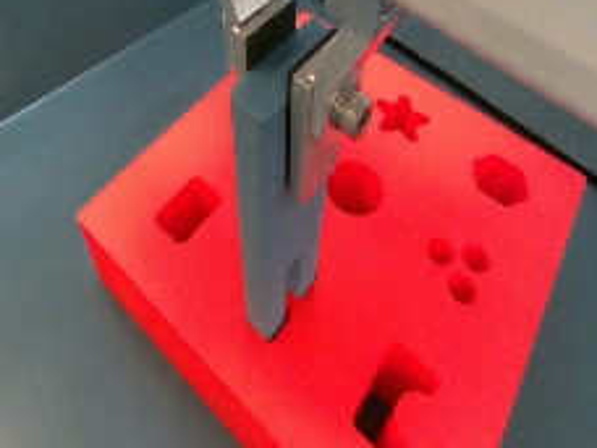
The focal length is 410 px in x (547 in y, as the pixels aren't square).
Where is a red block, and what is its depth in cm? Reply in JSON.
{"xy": [383, 402], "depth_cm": 23.5}
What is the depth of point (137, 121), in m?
0.353
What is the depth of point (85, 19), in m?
0.367
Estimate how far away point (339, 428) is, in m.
0.184
